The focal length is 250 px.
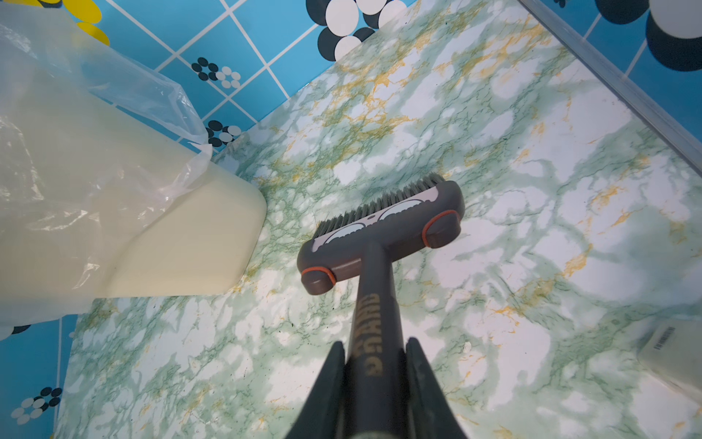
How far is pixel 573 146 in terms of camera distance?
261 mm

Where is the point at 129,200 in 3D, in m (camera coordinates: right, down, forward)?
(-0.237, -0.011, 0.240)

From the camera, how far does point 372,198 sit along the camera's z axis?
0.346 metres

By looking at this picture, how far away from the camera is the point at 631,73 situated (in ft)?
0.957

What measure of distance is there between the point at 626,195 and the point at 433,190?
0.665ft

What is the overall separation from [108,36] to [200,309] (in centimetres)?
40.5

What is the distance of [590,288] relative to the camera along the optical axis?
0.730 ft

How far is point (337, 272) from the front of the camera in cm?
17.5

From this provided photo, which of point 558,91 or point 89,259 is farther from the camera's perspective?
point 558,91

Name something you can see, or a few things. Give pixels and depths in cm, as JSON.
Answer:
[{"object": "brush", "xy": [379, 231], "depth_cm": 17.0}]

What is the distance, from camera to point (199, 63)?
0.403 m

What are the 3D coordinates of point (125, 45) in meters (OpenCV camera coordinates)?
(-0.357, -0.226, 0.357)

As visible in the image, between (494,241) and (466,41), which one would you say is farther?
(466,41)

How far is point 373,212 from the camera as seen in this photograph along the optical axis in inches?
7.67

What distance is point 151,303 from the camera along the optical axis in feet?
1.621

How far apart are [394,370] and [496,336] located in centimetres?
21.3

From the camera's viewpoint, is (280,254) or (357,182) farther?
(280,254)

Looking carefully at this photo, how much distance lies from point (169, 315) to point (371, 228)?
0.506 metres
